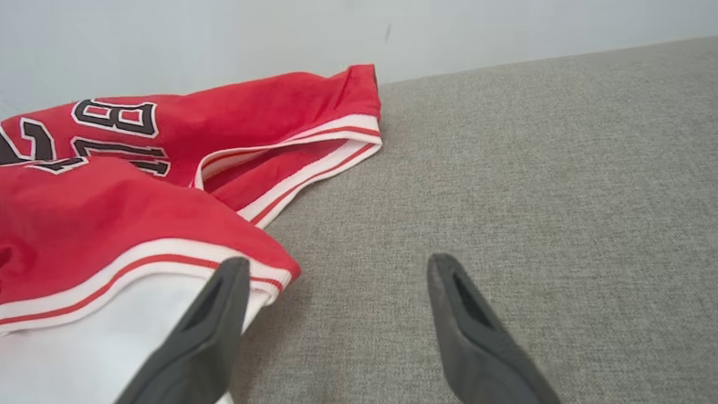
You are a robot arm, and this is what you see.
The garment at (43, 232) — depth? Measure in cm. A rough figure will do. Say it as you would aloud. Twenty-one centimetres
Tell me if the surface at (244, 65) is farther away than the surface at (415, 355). Yep
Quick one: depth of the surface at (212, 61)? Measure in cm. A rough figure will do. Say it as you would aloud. Fifty-eight centimetres
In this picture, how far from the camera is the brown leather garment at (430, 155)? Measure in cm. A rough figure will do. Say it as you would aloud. Brown leather garment not visible
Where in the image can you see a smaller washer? Not in this picture
